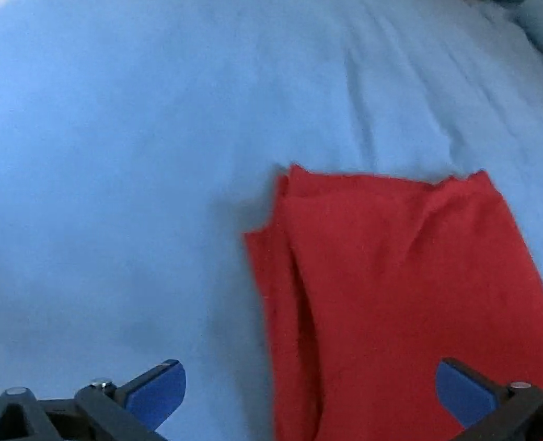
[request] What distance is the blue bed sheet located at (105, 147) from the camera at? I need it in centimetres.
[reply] 28.5 cm from the camera.
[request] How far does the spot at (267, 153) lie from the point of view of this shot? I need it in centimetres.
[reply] I'd estimate 30.9 cm.
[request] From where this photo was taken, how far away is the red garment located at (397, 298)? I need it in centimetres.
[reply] Around 23.6 cm.
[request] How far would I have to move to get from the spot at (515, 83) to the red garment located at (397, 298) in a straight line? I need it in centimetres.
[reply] They're about 54.6 cm apart.
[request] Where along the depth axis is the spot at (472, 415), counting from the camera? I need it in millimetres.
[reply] Looks like 94 mm.
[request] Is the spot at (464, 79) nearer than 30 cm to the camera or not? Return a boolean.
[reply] false
